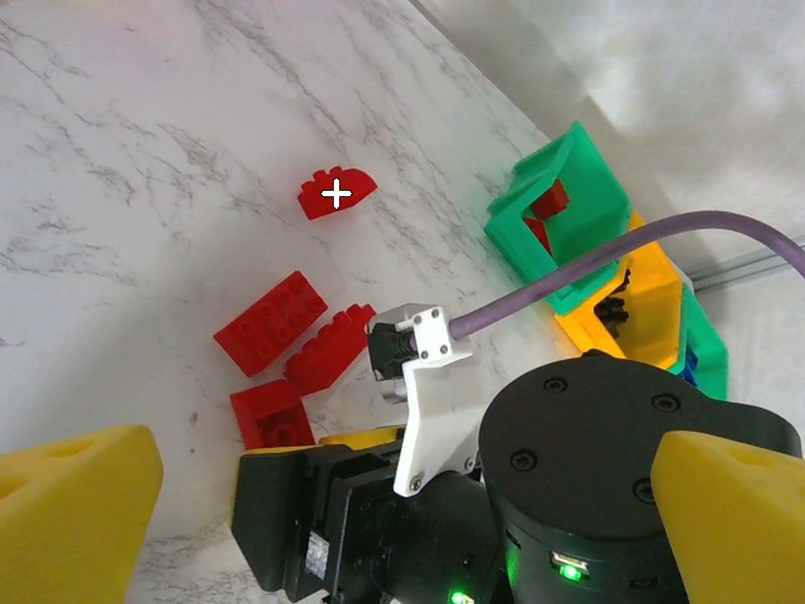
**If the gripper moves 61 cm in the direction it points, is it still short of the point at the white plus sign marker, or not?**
no

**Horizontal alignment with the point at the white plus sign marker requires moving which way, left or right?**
left

